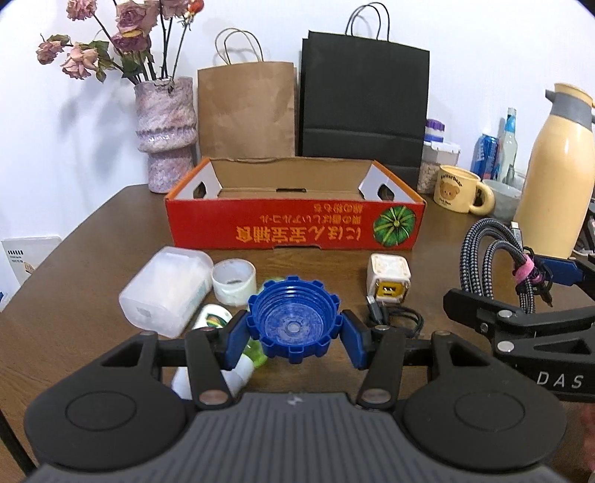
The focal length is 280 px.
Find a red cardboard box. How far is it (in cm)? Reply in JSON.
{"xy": [325, 203], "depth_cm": 31.9}
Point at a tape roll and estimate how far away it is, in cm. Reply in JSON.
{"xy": [234, 275], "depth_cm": 28.1}
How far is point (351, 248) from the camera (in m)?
0.36
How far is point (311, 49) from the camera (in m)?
0.42
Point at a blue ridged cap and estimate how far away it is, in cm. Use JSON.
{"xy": [294, 319], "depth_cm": 15.3}
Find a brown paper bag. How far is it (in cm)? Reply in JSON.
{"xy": [246, 103], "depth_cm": 49.9}
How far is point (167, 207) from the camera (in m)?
0.31
